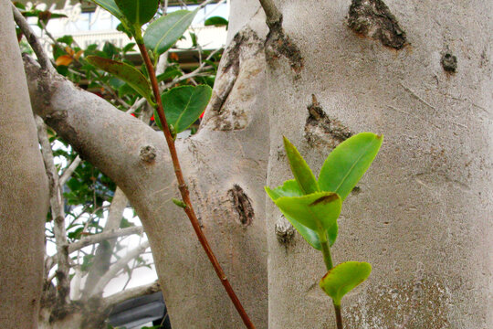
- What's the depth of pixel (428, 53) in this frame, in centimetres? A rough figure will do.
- 61 cm or so.
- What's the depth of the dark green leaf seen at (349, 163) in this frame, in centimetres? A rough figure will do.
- 46 cm or so.
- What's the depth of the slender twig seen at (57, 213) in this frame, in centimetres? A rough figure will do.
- 112 cm or so.
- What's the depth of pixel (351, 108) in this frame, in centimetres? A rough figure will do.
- 61 cm or so.
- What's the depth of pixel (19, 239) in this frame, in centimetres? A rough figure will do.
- 74 cm or so.
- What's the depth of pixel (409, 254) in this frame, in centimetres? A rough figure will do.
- 57 cm or so.
